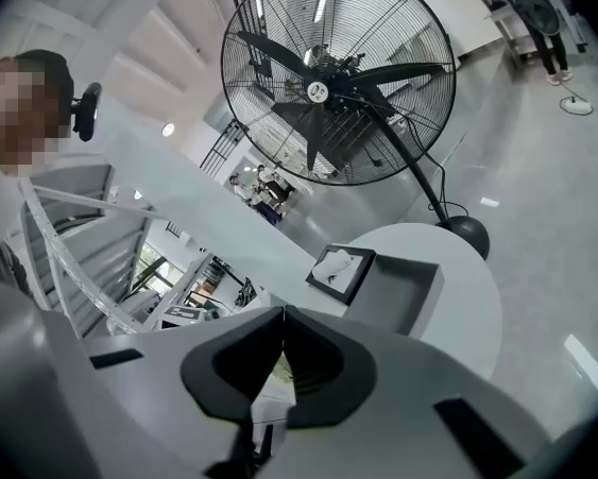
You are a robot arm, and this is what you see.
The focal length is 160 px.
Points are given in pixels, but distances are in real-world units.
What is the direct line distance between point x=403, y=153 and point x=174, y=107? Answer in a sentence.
Between point x=403, y=153 and point x=174, y=107, the distance is 690.1 cm.
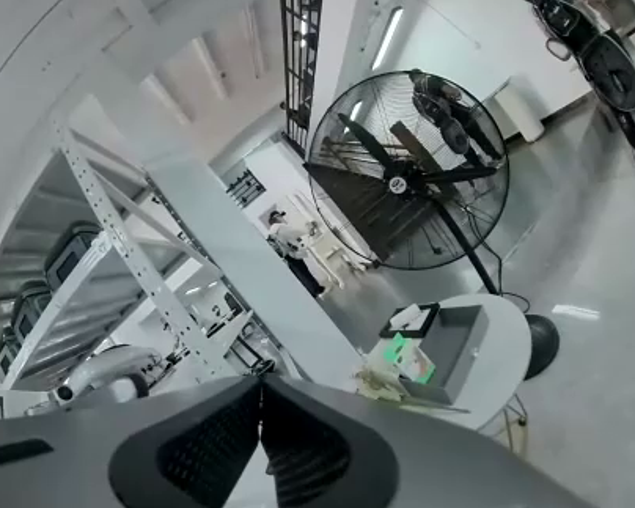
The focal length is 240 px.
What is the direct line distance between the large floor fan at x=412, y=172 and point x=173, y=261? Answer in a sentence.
Between the large floor fan at x=412, y=172 and point x=173, y=261, the distance is 112.1 cm.
